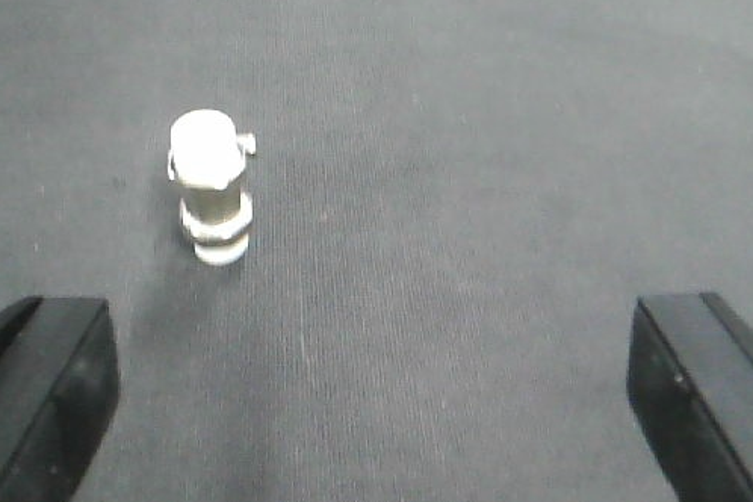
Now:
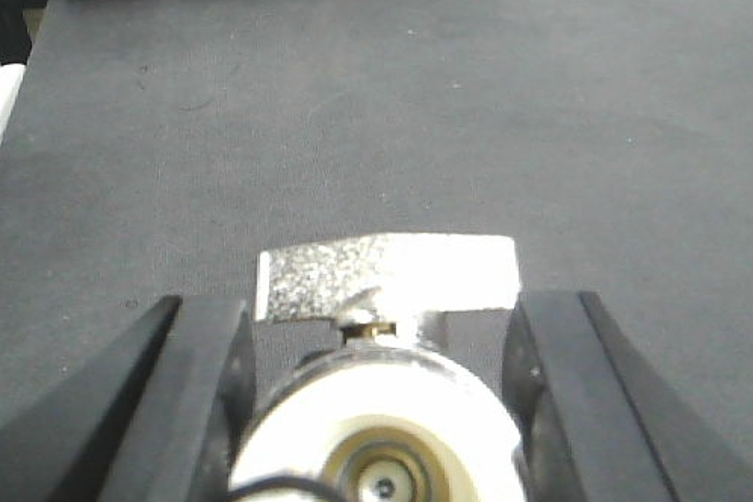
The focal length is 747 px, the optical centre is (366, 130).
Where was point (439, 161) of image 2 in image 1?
[480, 65]
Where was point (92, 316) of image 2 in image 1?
[73, 192]
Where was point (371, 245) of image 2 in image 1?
moved
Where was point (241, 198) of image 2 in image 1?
[252, 80]
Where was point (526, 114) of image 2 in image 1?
[585, 24]
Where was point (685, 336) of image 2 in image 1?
[742, 301]
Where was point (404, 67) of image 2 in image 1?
out of view
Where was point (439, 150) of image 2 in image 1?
[482, 53]
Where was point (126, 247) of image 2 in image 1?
[118, 118]
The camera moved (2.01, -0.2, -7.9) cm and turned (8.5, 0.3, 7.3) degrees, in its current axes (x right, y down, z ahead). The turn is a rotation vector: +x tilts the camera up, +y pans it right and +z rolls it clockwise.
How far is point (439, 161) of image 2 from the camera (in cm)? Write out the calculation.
In image 1: (480, 65)
Lens distortion: small
With the camera's turn undone = (480, 65) rotated by (-8.5, -0.3, -7.3) degrees = (474, 162)
Shift in x = 474 - 439 = 35 px
Pixels from centre = 474 - 366 = 108 px
Depth = (focal length × move right - pixels from centre × move ahead) / shift = (747 × 2.01 - 108 × (-7.9)) / 35 = (1501.47 - (-853.2)) / 35 = 2354.67 / 35 = 67.3 cm
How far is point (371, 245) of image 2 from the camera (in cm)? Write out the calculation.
In image 1: it moved, so can't triangulate
Depth by eye ≈ 12.4 cm
